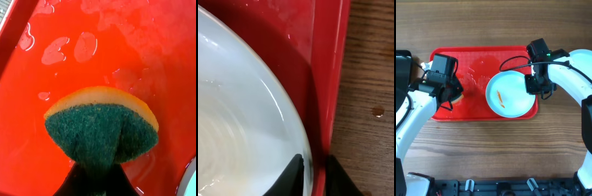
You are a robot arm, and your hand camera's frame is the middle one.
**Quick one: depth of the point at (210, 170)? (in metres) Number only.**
0.127

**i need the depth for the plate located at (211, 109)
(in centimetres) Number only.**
10.7

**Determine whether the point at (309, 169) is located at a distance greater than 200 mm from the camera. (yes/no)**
no

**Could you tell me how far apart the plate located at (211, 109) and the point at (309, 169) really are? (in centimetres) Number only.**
6.6

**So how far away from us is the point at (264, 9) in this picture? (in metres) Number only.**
0.084

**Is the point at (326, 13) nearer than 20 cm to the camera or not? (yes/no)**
yes

